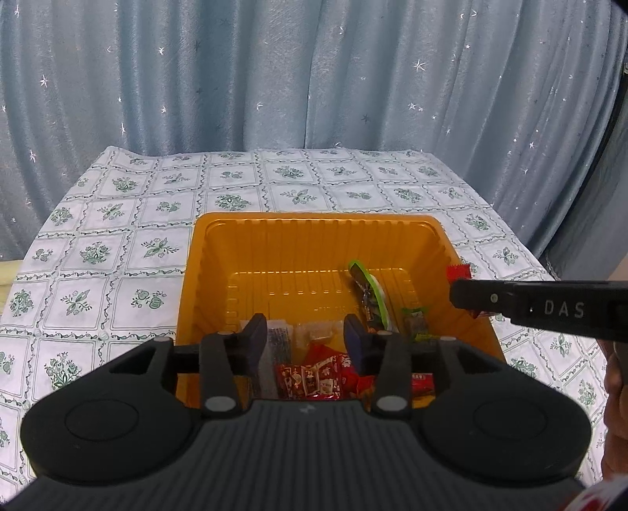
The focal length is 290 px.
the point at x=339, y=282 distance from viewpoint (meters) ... 0.330
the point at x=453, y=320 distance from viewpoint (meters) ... 0.269
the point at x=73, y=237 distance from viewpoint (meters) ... 0.332
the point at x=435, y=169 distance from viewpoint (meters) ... 0.593
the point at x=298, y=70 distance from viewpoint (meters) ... 0.490
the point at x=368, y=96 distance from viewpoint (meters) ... 0.605
